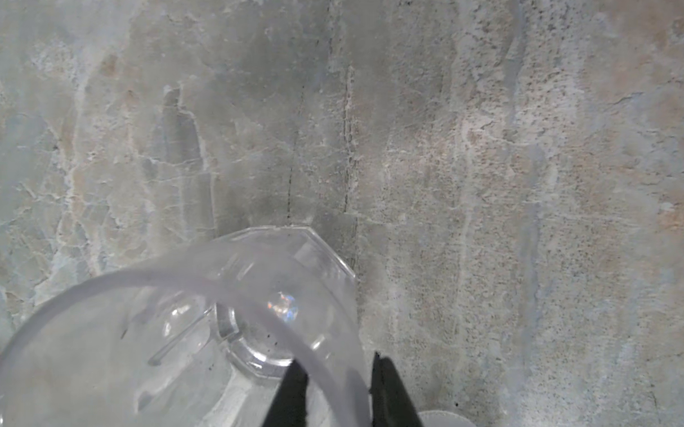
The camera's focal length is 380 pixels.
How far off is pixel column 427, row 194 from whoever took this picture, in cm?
15.4
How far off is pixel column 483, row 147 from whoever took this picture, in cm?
14.9
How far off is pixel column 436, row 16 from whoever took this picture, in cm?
14.2
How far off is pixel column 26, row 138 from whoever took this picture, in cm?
17.0
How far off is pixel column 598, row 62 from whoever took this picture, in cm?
13.9
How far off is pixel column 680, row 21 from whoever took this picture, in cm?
13.4
